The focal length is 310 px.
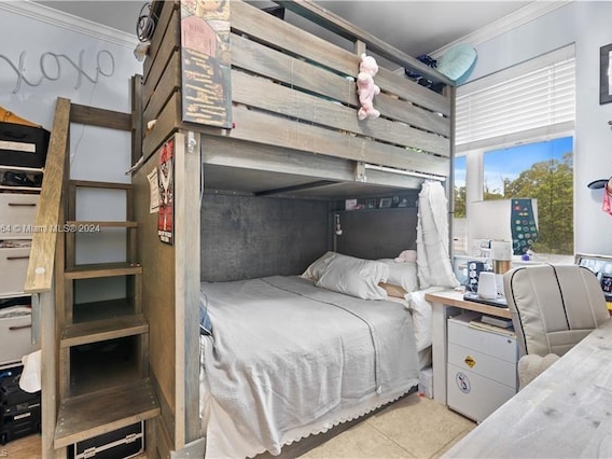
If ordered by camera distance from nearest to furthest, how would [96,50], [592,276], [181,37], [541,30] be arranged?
[181,37]
[592,276]
[541,30]
[96,50]

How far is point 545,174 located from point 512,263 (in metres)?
0.67

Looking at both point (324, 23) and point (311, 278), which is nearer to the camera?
point (324, 23)

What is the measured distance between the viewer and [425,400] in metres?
2.19

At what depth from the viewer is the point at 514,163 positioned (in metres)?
2.33

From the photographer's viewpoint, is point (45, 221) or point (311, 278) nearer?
point (45, 221)

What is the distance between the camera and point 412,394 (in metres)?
2.25

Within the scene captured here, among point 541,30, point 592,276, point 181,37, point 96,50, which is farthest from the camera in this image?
point 96,50

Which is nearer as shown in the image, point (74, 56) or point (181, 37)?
point (181, 37)

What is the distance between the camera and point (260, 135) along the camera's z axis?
1.45 metres

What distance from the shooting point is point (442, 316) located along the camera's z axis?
2154 mm

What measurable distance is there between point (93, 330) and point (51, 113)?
191 centimetres

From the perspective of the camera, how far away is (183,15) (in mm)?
1221

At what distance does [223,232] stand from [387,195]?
1631 millimetres

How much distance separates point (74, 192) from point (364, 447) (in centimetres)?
264

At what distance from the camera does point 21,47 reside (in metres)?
2.32

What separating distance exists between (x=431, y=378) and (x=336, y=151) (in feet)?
5.73

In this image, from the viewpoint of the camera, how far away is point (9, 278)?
6.64 feet

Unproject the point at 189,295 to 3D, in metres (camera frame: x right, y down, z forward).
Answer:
(-0.50, 0.28, 1.31)

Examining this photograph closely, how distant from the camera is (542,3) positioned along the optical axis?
7.09 ft

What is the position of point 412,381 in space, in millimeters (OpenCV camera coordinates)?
(737, 1058, 2137)

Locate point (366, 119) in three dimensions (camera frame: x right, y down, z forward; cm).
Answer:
(37, -68, 189)

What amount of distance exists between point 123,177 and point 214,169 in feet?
4.84
